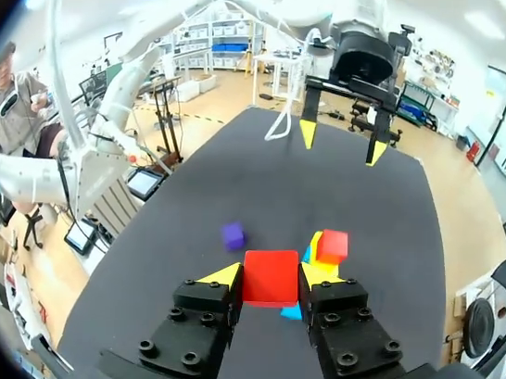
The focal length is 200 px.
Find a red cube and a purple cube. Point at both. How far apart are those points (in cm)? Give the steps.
Red cube: pixel (332, 246), depth: about 20.5 cm
Purple cube: pixel (233, 235), depth: about 30.0 cm
Difference across the image: about 13.0 cm
Depth difference = 30.0 - 20.5 = 9.5 cm
Straight-line distance = sqrt(difference across the image^2 + depth difference^2) = sqrt(13.0^2 + 9.5^2) = 16.1 cm
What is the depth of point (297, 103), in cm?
267.5
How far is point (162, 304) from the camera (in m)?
0.231
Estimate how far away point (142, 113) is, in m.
2.268
